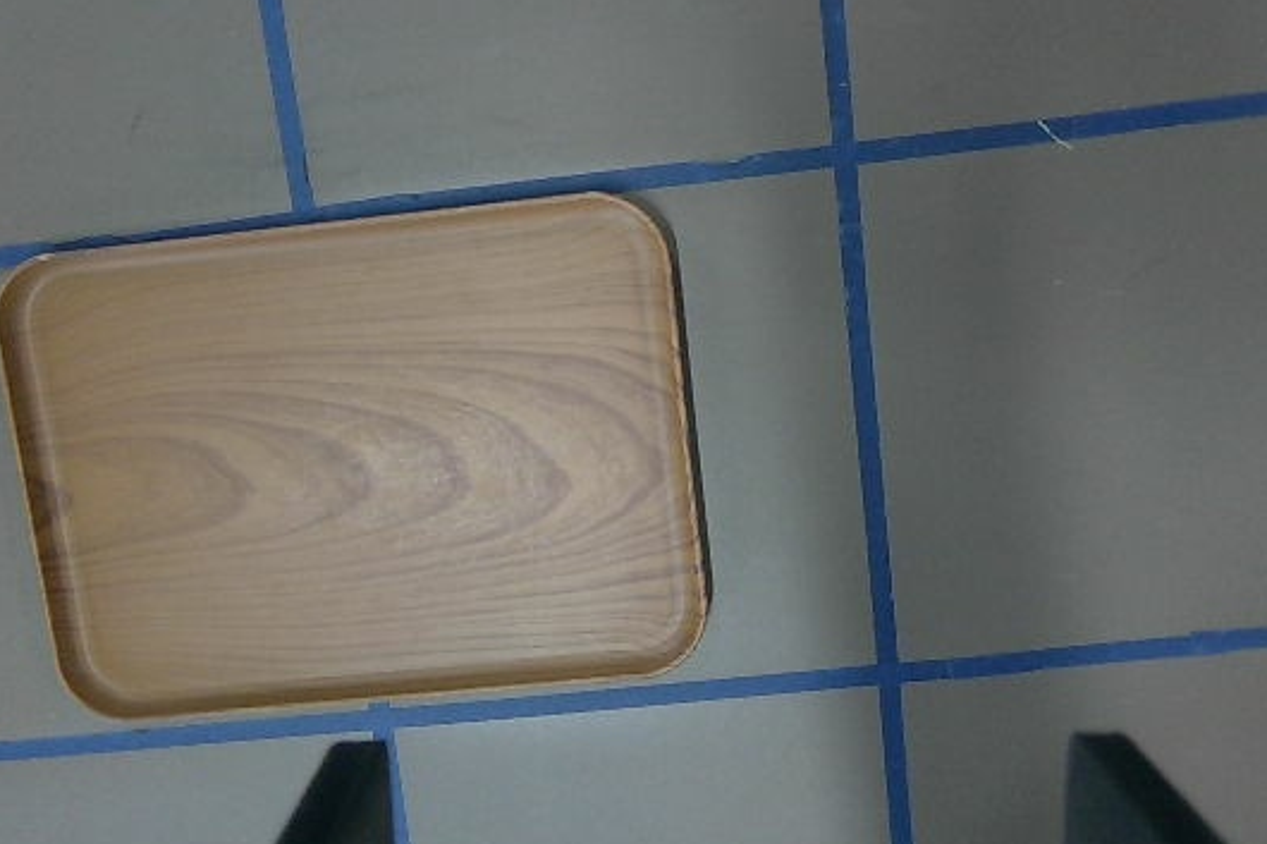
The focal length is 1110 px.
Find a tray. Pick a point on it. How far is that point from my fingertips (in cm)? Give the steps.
Where the fingertips would meet: pixel (721, 765), depth ≈ 16.0 cm
Tray: pixel (359, 457), depth ≈ 51.6 cm
Forward = object depth - fingertip depth = 51.6 - 16.0 = 35.6 cm
Right of the fingertips ≈ -14.0 cm
Down from the fingertips ≈ -1.6 cm
Total distance = sqrt(forward^2 + right^2 + down^2) = sqrt(35.6^2 + (-14.0)^2 + (-1.6)^2) = 38.3 cm
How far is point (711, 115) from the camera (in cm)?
48.9
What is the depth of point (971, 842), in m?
0.53
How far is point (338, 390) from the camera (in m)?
0.51
